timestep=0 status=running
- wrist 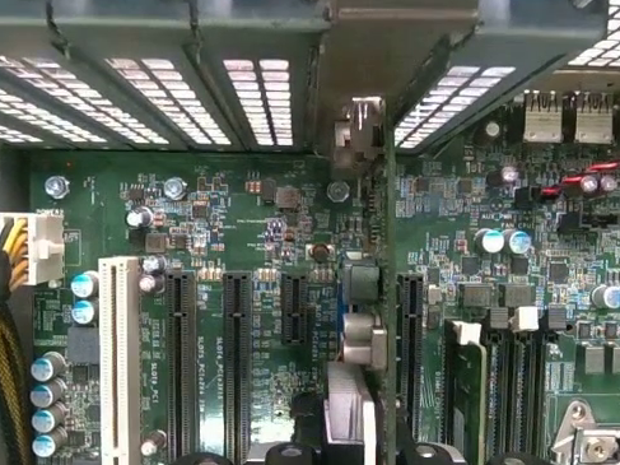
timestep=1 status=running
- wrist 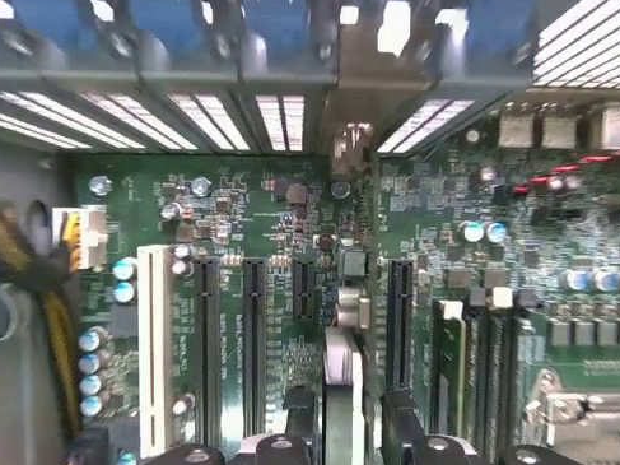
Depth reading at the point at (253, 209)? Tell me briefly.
In camera coordinates, the point at (253, 209) has a depth of 21.3 centimeters.
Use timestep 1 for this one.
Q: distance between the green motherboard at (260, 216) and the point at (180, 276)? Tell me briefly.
The straight-line distance between the green motherboard at (260, 216) and the point at (180, 276) is 4.2 centimeters.
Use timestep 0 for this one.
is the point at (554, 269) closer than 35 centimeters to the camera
yep
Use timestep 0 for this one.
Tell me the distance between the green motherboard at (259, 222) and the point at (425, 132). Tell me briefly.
The distance of the green motherboard at (259, 222) from the point at (425, 132) is about 6.8 centimeters.
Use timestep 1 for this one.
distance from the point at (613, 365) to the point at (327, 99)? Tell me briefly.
Between the point at (613, 365) and the point at (327, 99), the distance is 18.4 centimeters.
